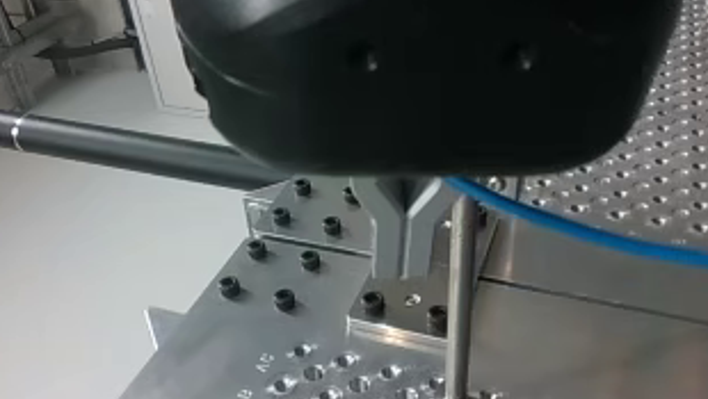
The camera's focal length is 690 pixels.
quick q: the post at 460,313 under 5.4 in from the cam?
No
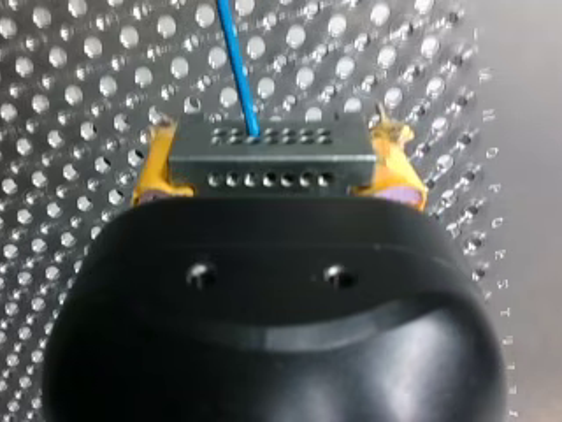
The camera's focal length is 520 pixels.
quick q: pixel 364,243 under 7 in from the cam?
Yes
